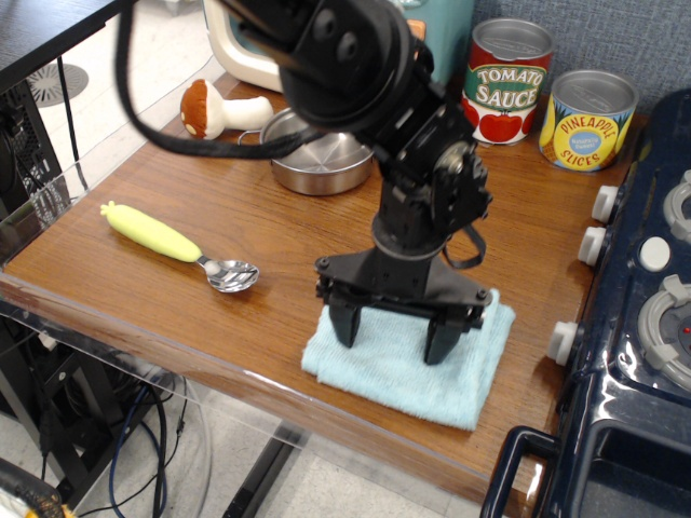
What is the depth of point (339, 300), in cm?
38.2
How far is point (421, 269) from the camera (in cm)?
34.3
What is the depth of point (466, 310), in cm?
38.4
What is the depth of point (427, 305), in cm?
38.5
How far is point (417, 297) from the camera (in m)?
0.364
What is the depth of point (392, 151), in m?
0.253
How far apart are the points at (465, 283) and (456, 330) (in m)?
0.028
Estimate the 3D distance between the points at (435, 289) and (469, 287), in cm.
1.9
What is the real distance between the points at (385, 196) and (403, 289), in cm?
6.5
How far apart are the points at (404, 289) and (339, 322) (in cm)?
5.4
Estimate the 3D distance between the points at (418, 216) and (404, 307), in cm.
9.4
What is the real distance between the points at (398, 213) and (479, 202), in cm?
3.9
